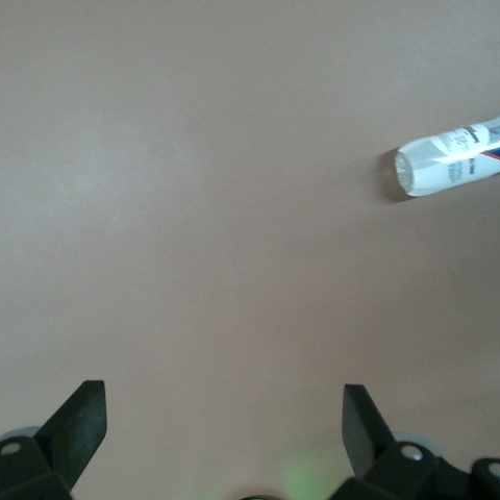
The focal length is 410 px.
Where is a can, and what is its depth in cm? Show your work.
Location: (486, 163)
Endpoints: (482, 123), (496, 174)
Size in pixels = sqrt((496 - 482)^2 + (174 - 123)^2) = 53 px
Actual size: about 6.8 cm
Distance = focal length * actual size / size in pixels = 410 * 6.8 / 53 = 52.6 cm
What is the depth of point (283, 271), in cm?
61.2
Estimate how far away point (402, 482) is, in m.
0.115
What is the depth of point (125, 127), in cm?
56.7
